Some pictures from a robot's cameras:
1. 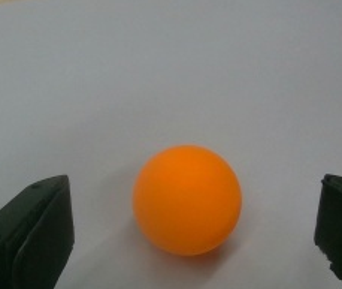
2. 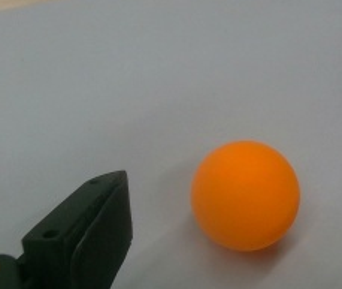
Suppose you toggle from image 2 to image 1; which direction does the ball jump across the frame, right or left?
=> left
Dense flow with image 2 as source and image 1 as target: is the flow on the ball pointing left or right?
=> left
